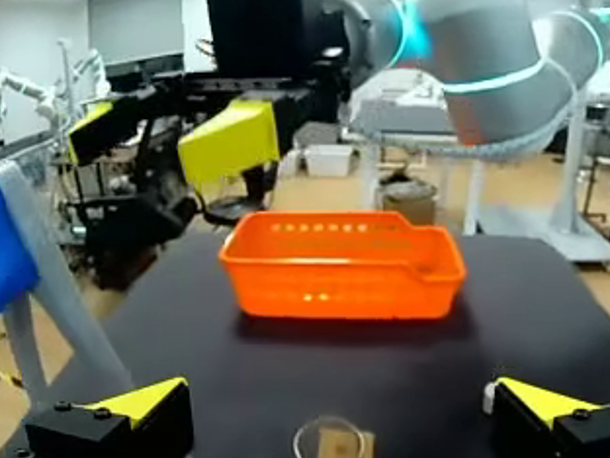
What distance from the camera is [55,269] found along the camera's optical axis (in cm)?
22.0

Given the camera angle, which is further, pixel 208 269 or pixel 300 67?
pixel 208 269

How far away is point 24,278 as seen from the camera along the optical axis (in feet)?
0.665

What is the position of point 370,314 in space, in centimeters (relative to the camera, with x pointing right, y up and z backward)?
(8.0, -10.5, -49.8)

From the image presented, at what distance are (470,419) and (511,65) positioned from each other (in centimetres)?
32.1

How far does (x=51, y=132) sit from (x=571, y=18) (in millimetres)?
3568

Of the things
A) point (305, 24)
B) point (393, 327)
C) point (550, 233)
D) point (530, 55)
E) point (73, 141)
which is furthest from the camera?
point (550, 233)

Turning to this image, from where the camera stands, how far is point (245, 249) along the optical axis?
22.67 inches

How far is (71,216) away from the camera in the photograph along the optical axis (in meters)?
2.693

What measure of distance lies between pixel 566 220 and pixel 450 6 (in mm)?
2384

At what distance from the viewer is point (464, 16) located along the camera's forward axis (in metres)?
0.283

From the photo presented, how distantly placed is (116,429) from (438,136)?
175.0cm

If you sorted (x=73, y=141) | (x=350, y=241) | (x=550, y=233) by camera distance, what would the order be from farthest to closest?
1. (x=550, y=233)
2. (x=350, y=241)
3. (x=73, y=141)

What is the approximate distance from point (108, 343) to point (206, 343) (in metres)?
0.233

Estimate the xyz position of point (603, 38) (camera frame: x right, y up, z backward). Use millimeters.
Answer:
(376, 249, -389)

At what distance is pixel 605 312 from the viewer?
45.8cm

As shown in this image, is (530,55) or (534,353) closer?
(530,55)

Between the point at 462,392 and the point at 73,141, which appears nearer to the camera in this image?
the point at 73,141

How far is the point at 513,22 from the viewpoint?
27.8 centimetres

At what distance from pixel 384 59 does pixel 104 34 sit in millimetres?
6433

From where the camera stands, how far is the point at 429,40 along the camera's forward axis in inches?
12.64

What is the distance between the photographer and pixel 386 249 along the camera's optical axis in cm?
59.8

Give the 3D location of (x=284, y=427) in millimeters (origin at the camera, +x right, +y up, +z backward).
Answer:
(-21, -183, -353)
